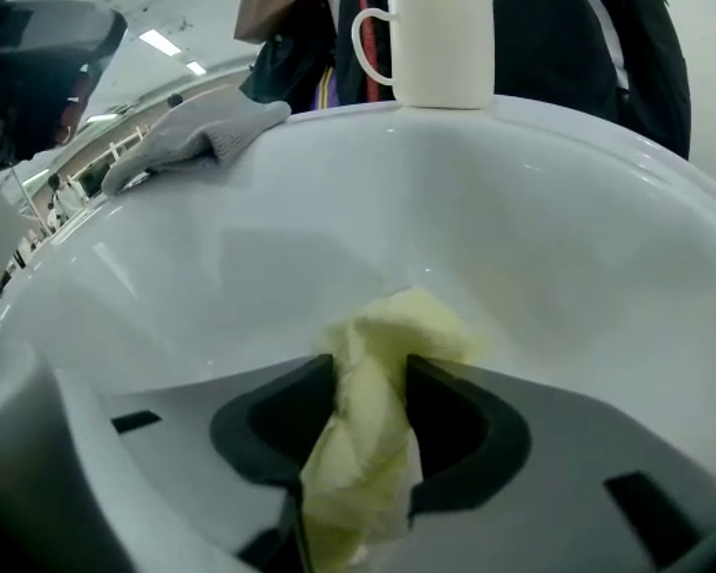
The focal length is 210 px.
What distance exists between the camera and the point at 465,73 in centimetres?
9.0

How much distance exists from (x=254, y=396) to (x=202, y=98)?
0.180 m

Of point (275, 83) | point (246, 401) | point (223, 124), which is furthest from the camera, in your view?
point (275, 83)

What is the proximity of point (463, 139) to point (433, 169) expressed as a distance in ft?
0.078

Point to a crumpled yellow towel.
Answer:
(366, 459)

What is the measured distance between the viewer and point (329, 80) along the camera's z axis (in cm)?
42.3

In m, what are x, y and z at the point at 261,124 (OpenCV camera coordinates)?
(-0.069, -0.110, 0.111)

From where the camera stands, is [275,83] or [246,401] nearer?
[246,401]

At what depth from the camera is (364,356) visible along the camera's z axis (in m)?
0.103

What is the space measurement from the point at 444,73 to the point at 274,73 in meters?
0.643

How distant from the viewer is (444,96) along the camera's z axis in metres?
0.107

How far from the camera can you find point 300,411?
0.075 metres

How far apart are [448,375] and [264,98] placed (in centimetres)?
79.6

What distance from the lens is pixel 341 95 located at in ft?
1.327

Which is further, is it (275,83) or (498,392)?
(275,83)

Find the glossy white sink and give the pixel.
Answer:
(564, 252)

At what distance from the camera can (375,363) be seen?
0.336 ft

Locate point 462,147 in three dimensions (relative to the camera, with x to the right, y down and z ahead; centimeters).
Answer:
(5.4, -7.1, 8.6)

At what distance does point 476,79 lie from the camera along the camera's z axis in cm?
9.2
